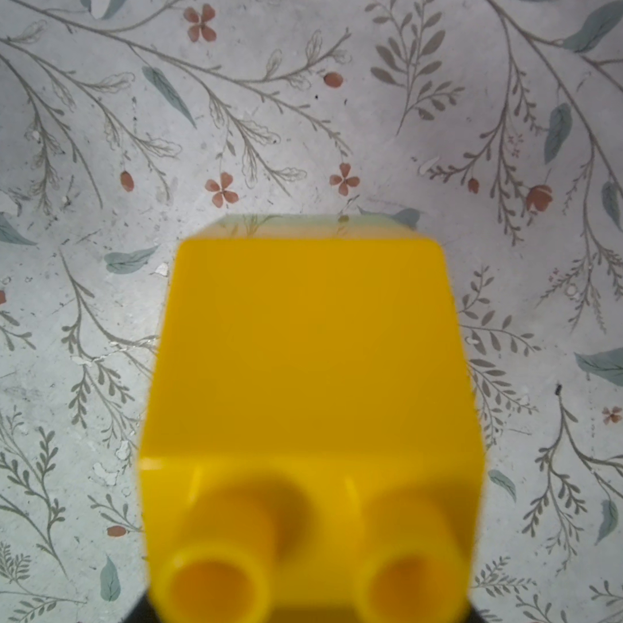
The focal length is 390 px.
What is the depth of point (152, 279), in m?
0.18
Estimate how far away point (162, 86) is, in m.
0.16
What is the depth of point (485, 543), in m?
0.22
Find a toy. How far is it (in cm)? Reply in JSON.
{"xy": [260, 460], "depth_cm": 5.7}
